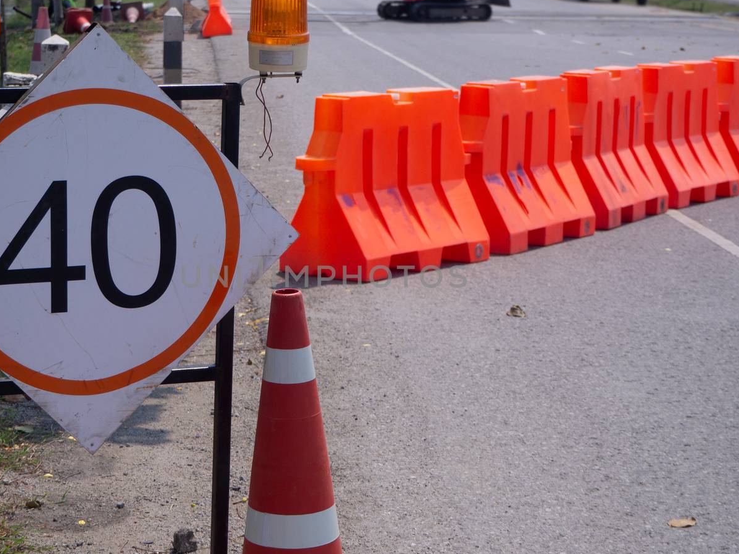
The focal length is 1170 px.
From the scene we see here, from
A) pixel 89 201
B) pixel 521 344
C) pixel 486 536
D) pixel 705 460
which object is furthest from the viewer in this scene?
pixel 521 344

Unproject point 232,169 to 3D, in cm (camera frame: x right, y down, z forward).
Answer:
(-37, -29, 316)

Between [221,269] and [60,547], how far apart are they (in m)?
1.35

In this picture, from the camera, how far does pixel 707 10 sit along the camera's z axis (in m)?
40.0

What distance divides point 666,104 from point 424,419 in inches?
215

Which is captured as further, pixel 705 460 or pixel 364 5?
pixel 364 5

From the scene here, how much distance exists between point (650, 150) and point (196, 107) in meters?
6.18

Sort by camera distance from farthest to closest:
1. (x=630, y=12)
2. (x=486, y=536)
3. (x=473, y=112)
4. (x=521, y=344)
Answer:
(x=630, y=12) → (x=473, y=112) → (x=521, y=344) → (x=486, y=536)

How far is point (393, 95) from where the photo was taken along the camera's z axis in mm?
7865

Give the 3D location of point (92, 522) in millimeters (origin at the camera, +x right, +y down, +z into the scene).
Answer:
(-982, 870, 4115)

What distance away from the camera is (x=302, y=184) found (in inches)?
396

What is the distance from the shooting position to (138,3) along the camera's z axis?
2736 cm

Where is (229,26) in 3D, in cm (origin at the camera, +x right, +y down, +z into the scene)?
(-304, -541, 2518)

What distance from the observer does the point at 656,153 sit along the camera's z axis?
9821 millimetres

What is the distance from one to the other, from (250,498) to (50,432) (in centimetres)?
202

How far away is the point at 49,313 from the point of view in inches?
116

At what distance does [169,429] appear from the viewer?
5037mm

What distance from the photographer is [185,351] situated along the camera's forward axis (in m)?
3.17

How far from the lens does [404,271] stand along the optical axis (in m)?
7.60

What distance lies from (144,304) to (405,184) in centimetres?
481

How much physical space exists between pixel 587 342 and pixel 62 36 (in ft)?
56.0

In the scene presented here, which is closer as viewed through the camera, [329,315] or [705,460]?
[705,460]
